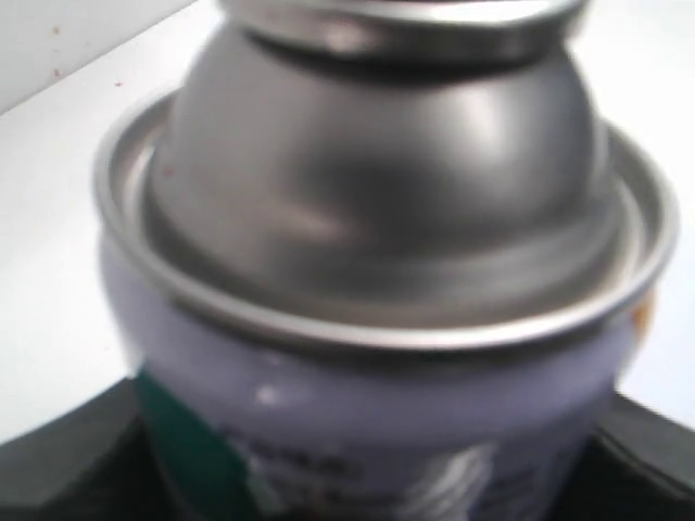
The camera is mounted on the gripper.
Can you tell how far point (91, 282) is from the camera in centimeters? 29.1
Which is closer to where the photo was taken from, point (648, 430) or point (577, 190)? point (648, 430)
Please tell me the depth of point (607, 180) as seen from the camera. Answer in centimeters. 34.4
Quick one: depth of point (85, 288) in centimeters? 28.9
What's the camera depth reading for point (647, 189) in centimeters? 33.7
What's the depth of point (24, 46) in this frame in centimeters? 34.7
